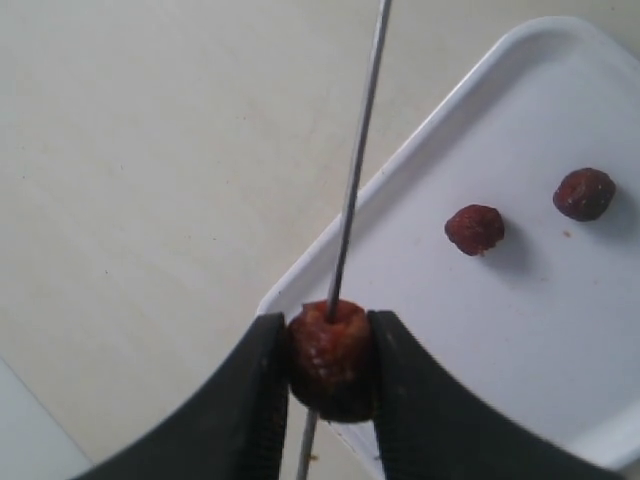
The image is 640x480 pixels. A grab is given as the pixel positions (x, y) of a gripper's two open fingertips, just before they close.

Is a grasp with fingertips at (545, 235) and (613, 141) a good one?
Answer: Yes

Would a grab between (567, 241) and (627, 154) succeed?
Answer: Yes

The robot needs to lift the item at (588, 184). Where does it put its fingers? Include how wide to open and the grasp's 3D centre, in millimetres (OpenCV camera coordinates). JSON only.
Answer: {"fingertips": [[533, 215], [637, 167]], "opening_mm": 49, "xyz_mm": [128, -12, 240]}

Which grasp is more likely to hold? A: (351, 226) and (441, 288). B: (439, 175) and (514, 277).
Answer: B

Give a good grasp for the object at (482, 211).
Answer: [[434, 202], [520, 248]]

